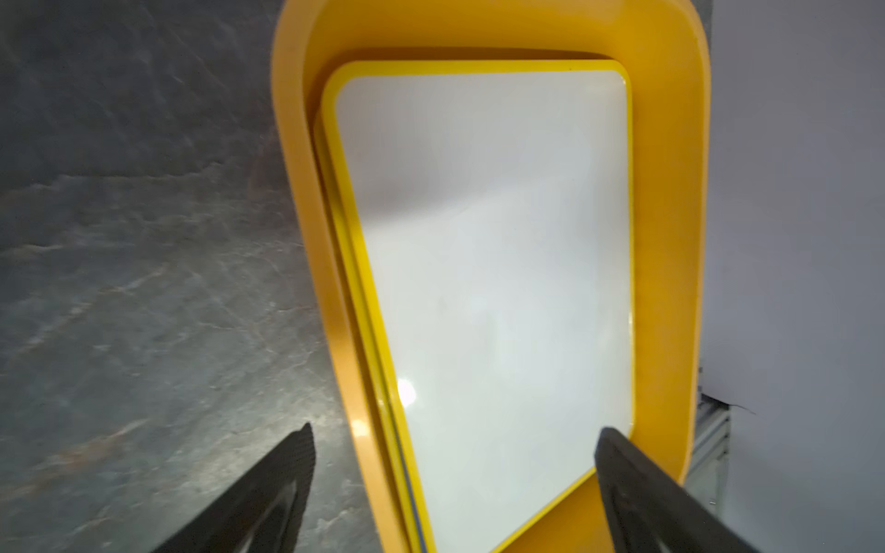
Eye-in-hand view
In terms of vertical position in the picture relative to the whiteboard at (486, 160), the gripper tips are further down.
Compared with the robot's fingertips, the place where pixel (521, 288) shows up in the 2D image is higher.
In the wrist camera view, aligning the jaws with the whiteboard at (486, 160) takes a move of 0.022 m to the right and 0.064 m up.
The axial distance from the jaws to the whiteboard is 0.104 m.
